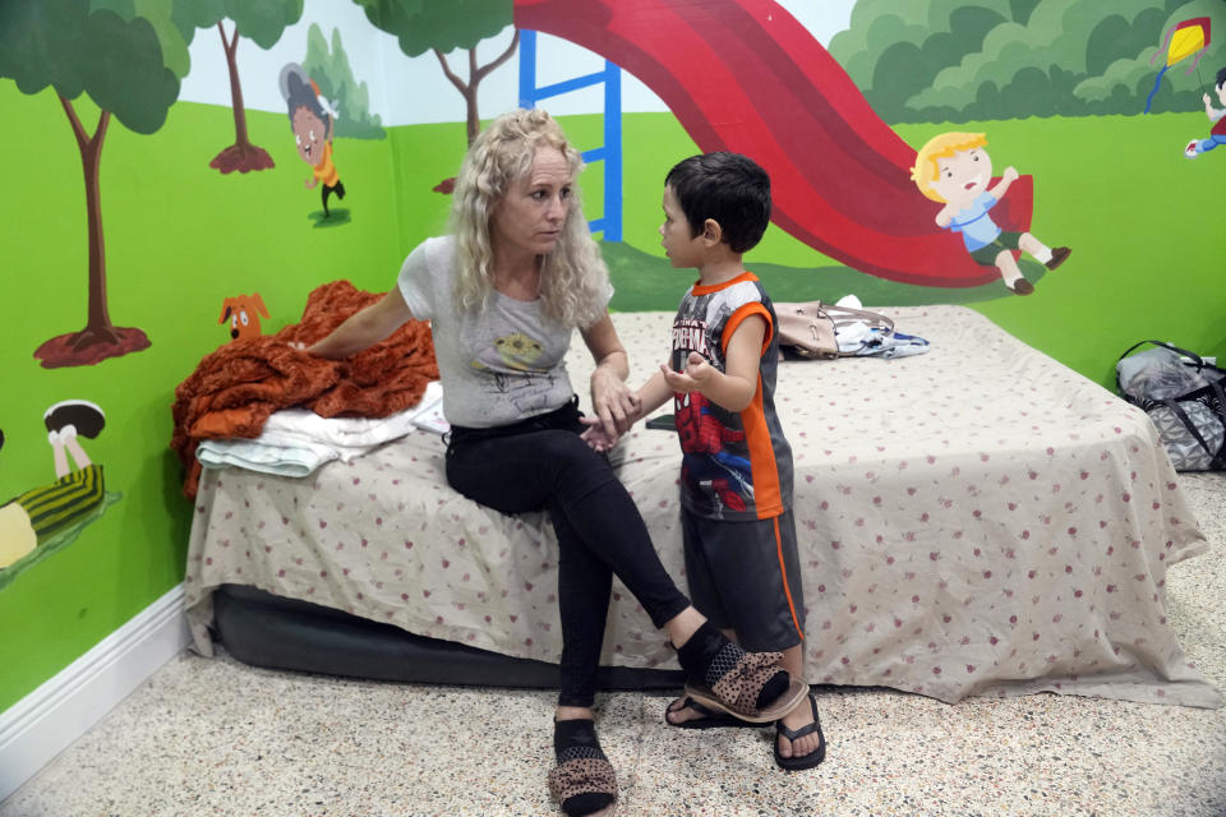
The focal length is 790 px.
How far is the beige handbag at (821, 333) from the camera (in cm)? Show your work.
Edge pixels: (778, 329), (893, 329)
Physical size ≈ 36.9 cm
Size in pixels = 893 - 778 = 115 px
Distance = focal length × physical size / size in pixels = 790 × 36.9 / 115 = 253.5 cm
